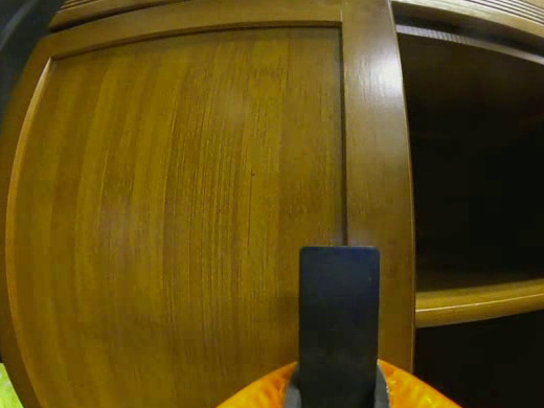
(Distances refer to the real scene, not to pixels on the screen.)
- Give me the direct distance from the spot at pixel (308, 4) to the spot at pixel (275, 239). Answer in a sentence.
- The direct distance between the spot at pixel (308, 4) and the spot at pixel (275, 239) works out to 0.152 m.
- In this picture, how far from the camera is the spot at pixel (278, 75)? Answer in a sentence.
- The z-distance from the camera to the spot at pixel (278, 75) is 0.162 m.
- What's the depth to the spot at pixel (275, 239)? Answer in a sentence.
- The spot at pixel (275, 239) sits 0.152 m from the camera.
